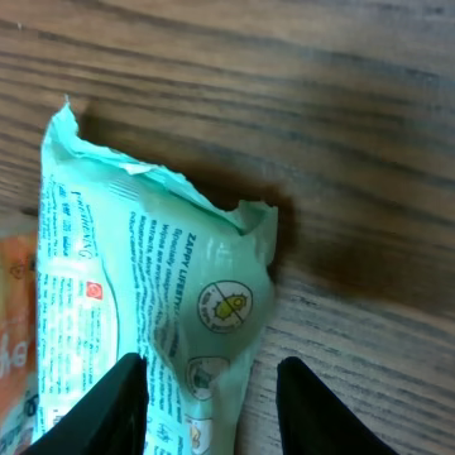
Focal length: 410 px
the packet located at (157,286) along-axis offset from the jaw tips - 0.010 meters
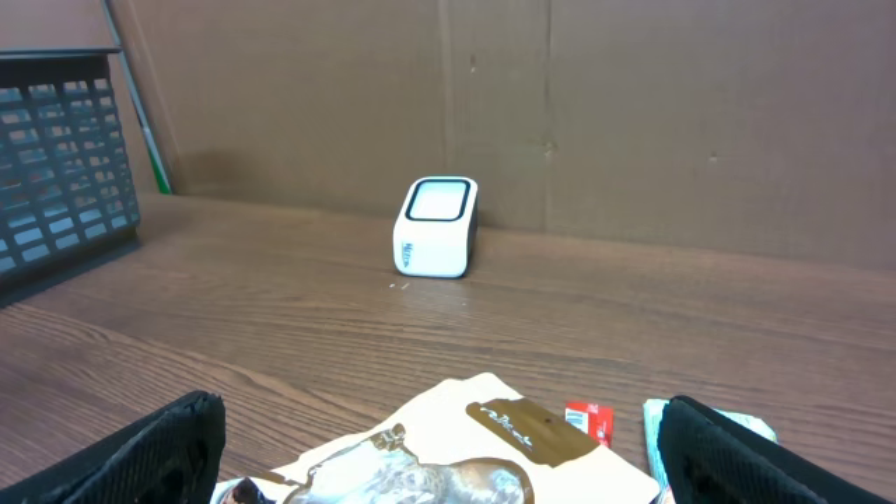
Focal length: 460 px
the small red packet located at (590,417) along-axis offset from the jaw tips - 0.176 meters
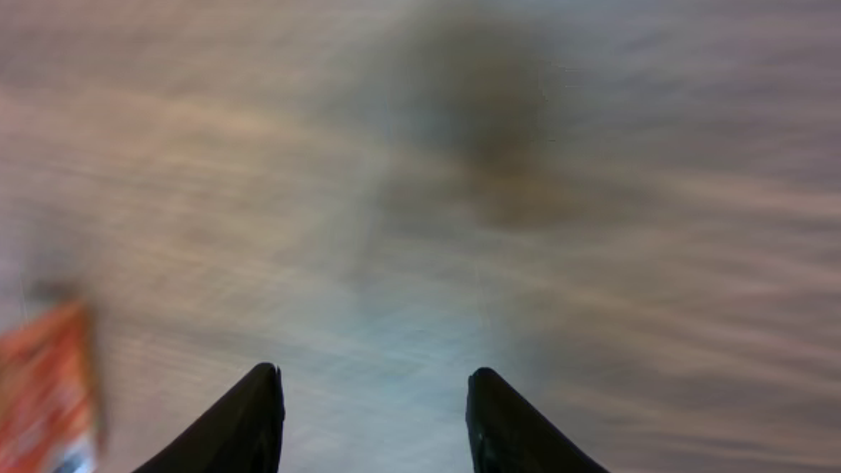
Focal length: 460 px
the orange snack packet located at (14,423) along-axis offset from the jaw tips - 0.030 meters
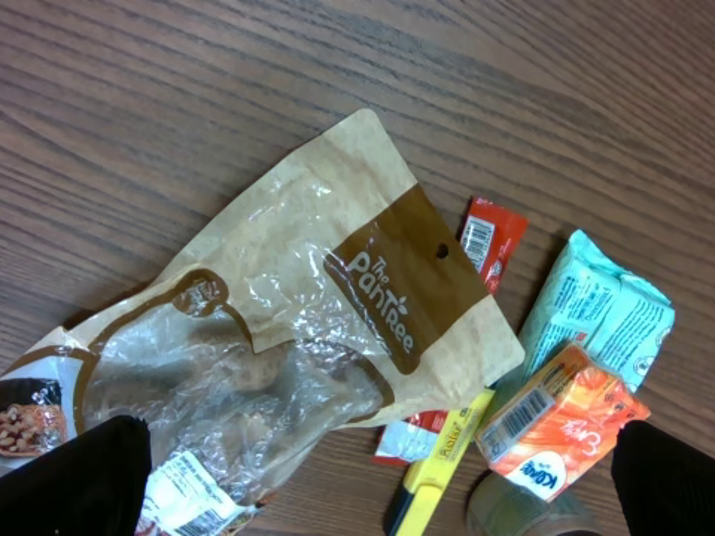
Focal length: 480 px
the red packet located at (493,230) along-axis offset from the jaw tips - 0.160 meters
